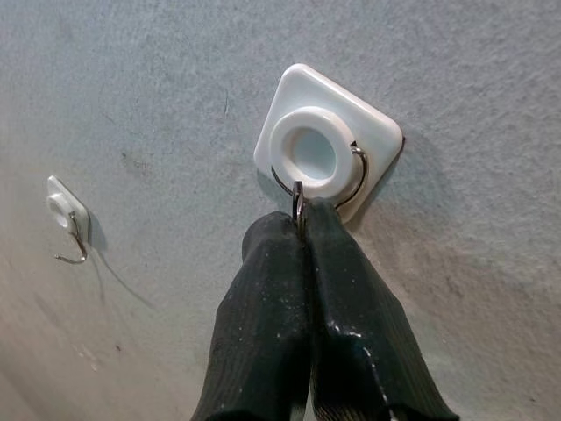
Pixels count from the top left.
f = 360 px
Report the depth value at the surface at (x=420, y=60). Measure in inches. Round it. 4 inches.
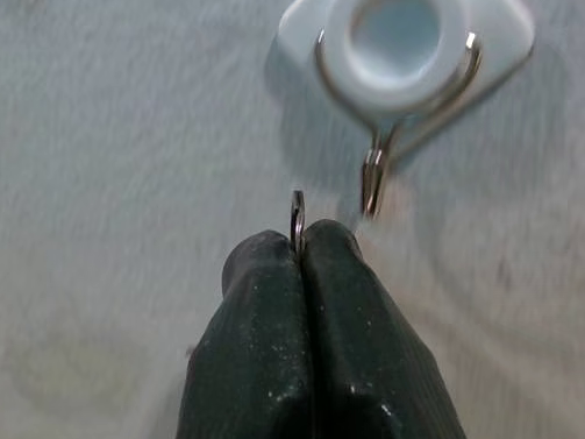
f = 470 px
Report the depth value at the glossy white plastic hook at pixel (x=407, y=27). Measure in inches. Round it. 4 inches.
